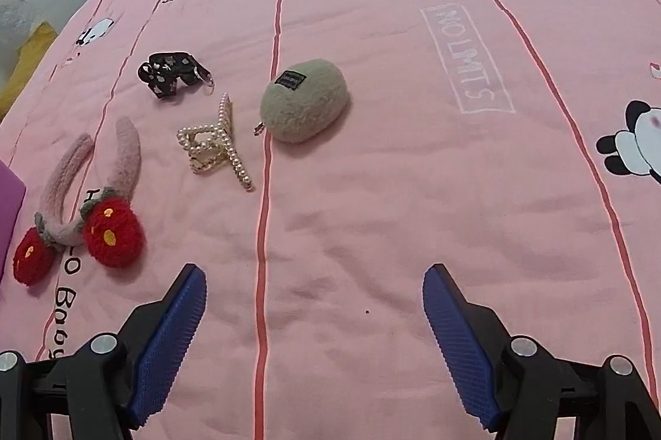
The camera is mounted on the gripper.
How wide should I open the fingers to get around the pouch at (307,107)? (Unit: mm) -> 74 millimeters.
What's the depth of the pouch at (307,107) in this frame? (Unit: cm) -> 27.1 centimeters.
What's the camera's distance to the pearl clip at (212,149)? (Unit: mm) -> 316 millimeters.
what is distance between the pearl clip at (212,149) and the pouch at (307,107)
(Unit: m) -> 0.100 meters.
